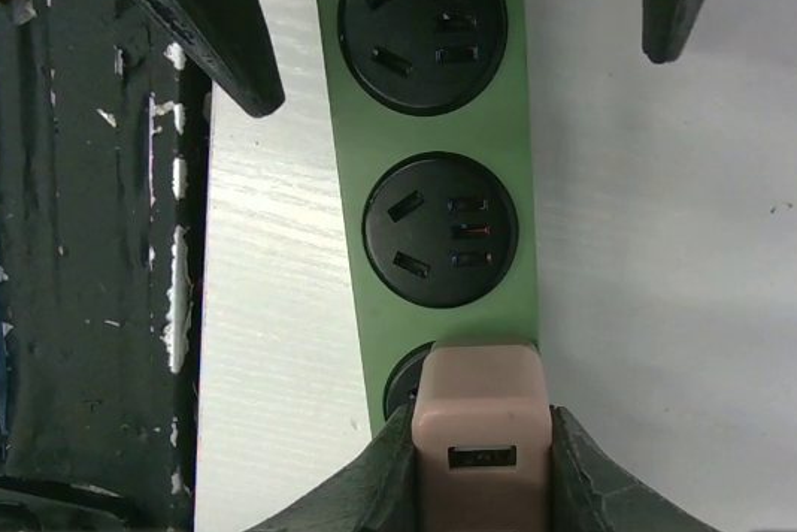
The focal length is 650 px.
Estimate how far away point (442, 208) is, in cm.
15.0
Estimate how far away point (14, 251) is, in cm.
19.8
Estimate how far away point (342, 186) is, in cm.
15.1
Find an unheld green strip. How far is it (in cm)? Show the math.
Position in the image: (479, 132)
Edge pixels: (344, 206), (532, 195)
Size in pixels = sqrt((532 - 344)^2 + (206 - 195)^2) = 188 px
Actual size ≈ 4.4 cm
Distance = focal length * actual size / size in pixels = 650 * 4.4 / 188 = 15.2 cm
